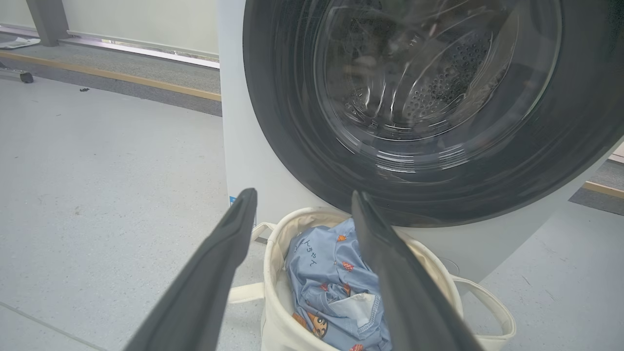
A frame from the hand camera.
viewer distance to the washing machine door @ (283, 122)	38 cm
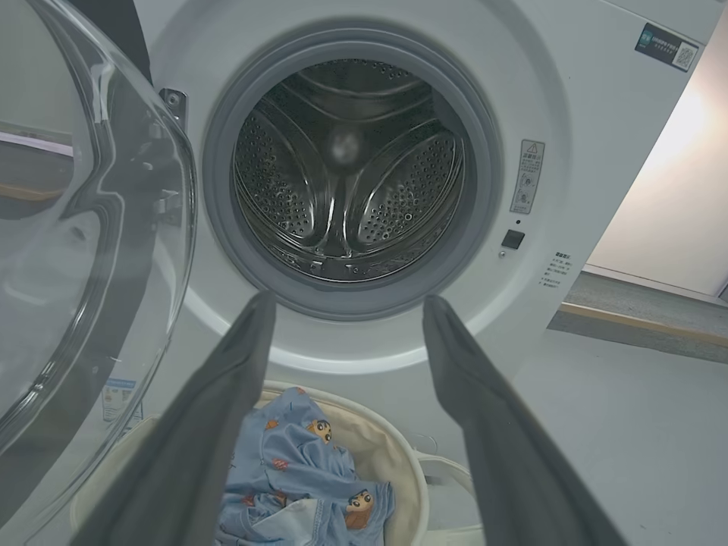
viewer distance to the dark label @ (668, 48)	35 cm
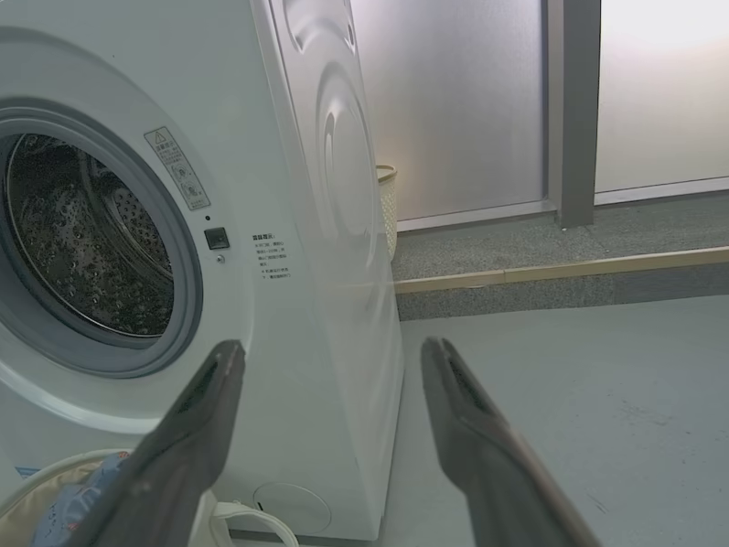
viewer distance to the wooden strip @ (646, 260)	107 cm
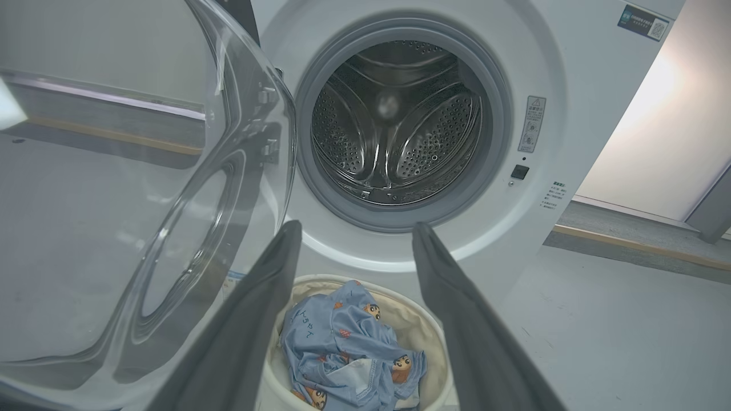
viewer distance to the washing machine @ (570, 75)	37 cm
